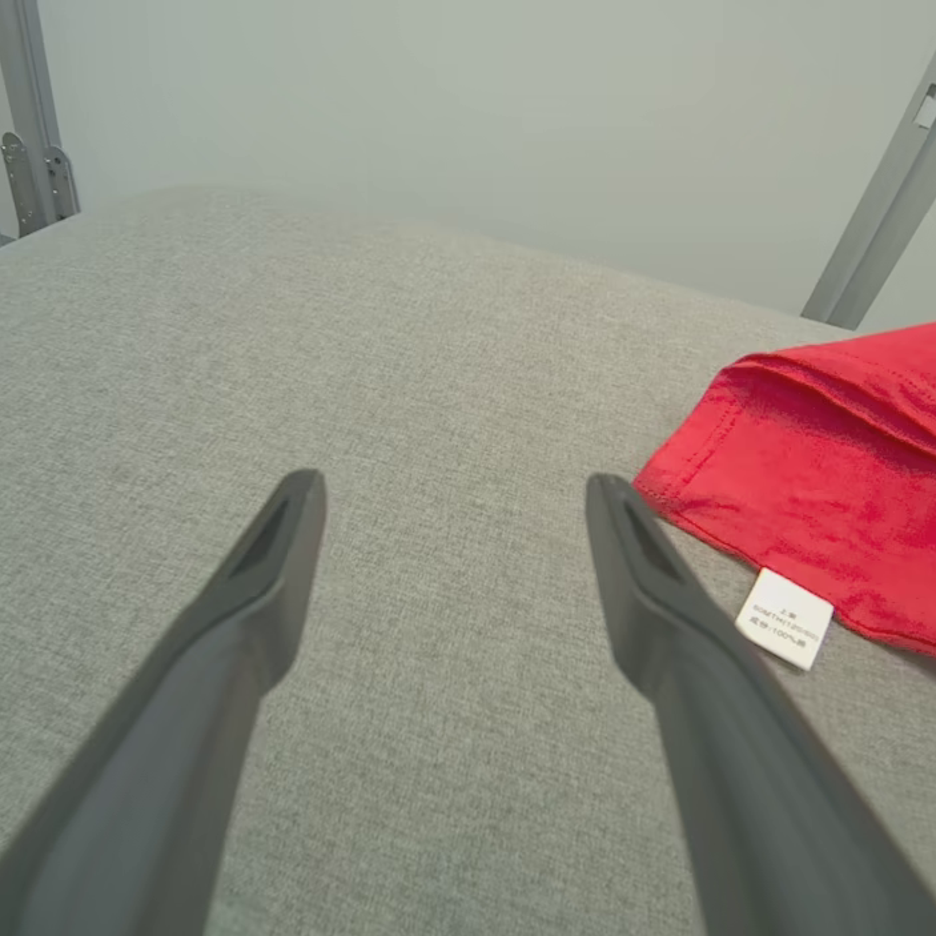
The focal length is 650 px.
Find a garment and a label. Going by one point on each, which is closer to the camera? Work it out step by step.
Garment: pixel (916, 466), depth ~ 24.5 cm
Label: pixel (784, 617), depth ~ 22.0 cm
Comparison: 22.0 < 24.5
Answer: label
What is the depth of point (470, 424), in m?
0.281
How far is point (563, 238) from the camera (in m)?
0.768
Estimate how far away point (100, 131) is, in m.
0.839
